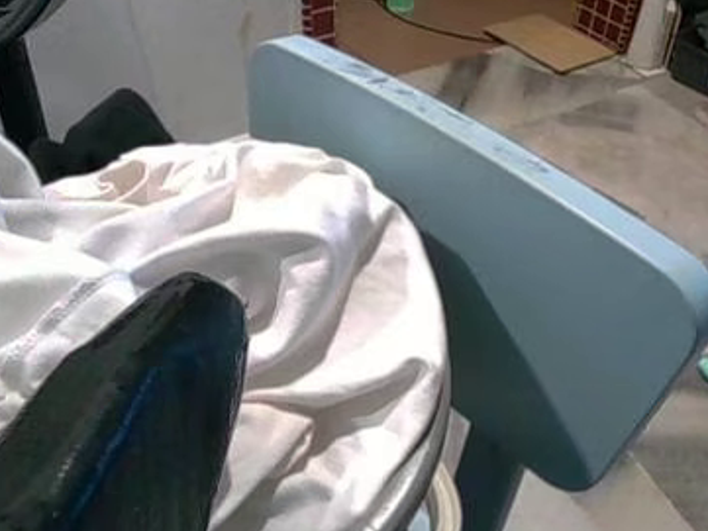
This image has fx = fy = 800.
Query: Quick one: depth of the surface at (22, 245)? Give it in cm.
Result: 39.5 cm.
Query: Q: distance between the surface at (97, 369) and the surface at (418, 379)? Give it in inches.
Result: 12.5 in.
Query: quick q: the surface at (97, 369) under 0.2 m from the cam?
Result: Yes.
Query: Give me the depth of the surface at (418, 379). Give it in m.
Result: 0.385 m.
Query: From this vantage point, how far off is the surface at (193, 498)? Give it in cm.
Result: 8.7 cm.
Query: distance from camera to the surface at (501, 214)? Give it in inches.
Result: 18.1 in.
